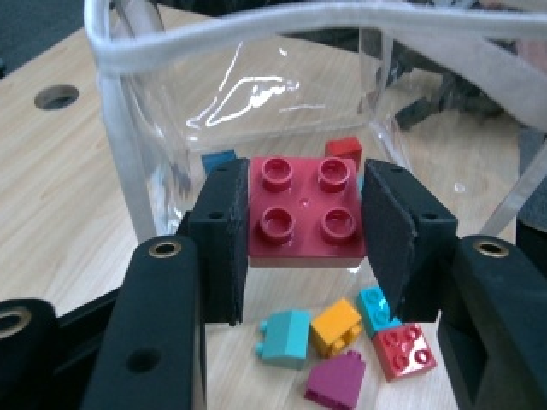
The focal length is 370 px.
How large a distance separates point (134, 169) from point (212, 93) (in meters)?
0.328

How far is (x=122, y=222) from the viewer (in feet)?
1.104

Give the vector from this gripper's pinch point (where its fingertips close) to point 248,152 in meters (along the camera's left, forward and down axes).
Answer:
(0.033, 0.284, -0.050)

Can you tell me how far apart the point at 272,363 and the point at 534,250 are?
32.5 centimetres

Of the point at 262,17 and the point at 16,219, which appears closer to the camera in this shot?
the point at 262,17

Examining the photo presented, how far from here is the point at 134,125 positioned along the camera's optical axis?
138 millimetres

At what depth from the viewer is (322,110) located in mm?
438

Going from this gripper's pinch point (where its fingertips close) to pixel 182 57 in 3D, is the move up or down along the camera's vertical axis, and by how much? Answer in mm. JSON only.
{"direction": "up", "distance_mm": 49}

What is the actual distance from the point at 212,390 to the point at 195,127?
0.272 meters

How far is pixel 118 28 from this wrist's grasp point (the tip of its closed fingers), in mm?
151

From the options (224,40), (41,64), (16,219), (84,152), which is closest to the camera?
(224,40)

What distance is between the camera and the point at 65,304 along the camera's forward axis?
0.289 m

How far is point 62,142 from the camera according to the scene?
1.306ft

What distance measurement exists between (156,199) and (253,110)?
0.280 m

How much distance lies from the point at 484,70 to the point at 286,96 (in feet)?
0.858

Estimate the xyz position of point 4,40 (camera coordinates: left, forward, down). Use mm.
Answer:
(1268, 1773, -778)

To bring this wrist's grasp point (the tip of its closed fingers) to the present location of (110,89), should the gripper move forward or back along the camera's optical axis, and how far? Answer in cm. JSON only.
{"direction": "forward", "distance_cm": 2.1}

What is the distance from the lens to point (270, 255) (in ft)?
0.369

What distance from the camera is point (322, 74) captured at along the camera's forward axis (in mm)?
484

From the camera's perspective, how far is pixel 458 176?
369 mm

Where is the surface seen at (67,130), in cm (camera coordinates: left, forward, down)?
(22.4, 40.9, -8.1)

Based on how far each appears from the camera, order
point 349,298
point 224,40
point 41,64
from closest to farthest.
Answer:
point 224,40, point 349,298, point 41,64

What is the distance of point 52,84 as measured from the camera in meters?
0.460

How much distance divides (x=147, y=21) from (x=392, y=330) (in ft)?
0.900

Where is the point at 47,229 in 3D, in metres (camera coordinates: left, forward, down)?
(0.200, 0.332, 0.022)

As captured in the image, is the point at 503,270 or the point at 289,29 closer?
the point at 503,270
